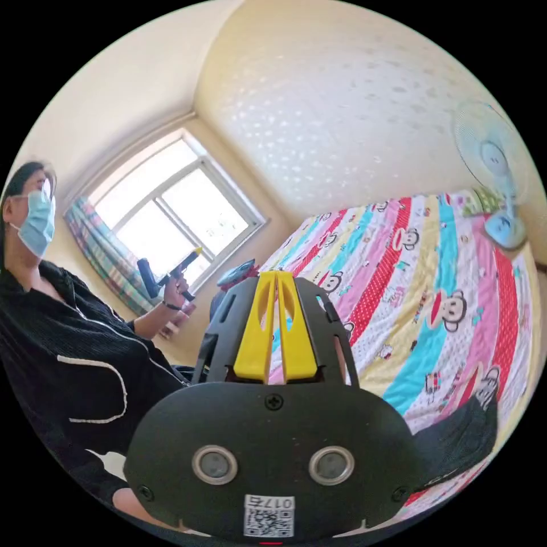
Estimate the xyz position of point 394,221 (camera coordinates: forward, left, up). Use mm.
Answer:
(641, -611, 285)

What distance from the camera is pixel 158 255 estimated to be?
4.992ft

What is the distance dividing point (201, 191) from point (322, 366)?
216.5 centimetres

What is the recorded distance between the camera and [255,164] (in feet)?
4.585

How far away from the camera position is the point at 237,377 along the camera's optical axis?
0.059m

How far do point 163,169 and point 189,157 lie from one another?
1.196 ft

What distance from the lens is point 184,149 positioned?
4.636 ft

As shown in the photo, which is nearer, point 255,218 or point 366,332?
point 366,332

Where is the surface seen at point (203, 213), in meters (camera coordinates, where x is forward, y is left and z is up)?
(1.751, 0.864, 0.785)

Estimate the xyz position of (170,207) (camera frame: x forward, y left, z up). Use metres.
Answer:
(1.522, 1.205, 0.819)

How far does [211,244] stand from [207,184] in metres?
0.765

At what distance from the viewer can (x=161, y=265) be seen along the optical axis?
154.7 cm

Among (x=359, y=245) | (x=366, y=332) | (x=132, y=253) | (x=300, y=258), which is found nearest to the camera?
(x=366, y=332)

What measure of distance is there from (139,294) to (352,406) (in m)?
1.695

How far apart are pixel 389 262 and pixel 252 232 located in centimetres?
158.5

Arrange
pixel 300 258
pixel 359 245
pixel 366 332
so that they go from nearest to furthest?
1. pixel 366 332
2. pixel 359 245
3. pixel 300 258

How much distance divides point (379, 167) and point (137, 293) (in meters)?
2.122

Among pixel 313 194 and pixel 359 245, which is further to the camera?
pixel 313 194

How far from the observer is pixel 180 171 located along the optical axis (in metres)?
1.496

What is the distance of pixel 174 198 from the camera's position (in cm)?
153.3

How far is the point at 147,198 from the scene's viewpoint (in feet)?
4.433

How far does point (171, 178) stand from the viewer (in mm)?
1458

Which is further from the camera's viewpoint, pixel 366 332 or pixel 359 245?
pixel 359 245
